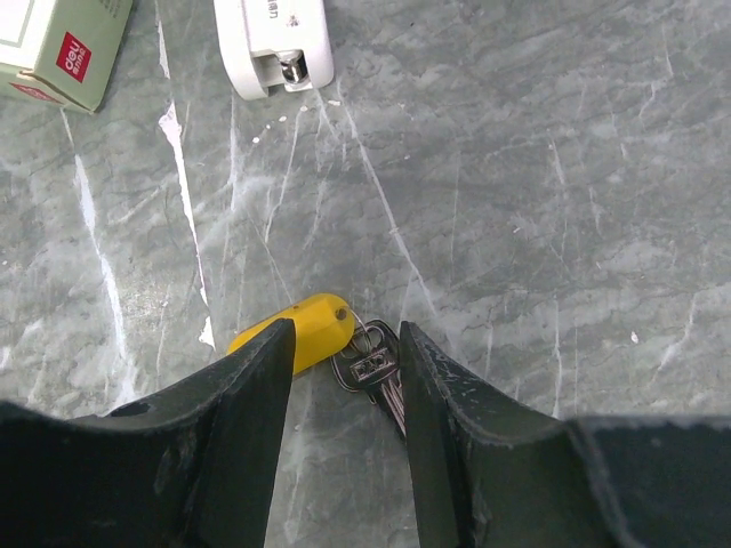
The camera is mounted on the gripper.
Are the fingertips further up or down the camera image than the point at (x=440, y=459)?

up

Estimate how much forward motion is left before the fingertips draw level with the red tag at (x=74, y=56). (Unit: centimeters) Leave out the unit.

7.9

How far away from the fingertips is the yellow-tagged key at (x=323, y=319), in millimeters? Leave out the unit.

15

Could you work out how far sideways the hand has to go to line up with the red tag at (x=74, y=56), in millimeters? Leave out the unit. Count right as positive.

-106

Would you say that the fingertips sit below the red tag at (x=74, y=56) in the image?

yes

